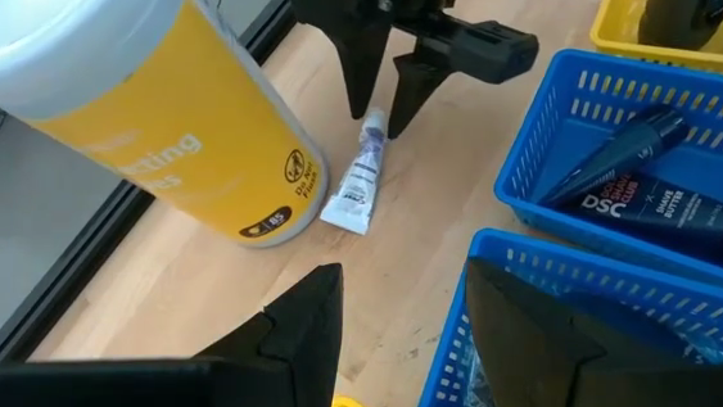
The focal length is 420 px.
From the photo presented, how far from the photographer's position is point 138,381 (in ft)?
0.119

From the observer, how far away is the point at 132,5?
166mm

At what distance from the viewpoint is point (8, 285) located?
1.690 meters

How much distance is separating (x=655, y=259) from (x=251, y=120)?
22.5cm

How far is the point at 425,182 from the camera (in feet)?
1.036

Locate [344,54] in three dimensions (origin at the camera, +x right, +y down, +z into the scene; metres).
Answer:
(-0.012, -0.105, 0.292)

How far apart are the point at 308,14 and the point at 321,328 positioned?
20.2cm

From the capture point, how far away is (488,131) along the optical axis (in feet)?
1.041

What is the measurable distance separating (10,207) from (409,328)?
7.526ft

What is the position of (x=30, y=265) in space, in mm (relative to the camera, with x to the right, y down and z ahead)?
(-1365, 254, 1701)

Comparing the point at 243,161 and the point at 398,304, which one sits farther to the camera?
the point at 398,304

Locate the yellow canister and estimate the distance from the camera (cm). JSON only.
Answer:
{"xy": [143, 107], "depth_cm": 17.9}

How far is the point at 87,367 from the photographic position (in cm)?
3.6

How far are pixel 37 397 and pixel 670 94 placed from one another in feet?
1.014

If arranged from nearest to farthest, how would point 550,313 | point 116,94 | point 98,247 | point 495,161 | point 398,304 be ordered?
point 550,313 < point 116,94 < point 398,304 < point 495,161 < point 98,247

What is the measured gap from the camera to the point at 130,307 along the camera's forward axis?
349 millimetres

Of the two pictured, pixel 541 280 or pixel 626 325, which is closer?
pixel 626 325

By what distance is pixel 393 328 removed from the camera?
28.0cm
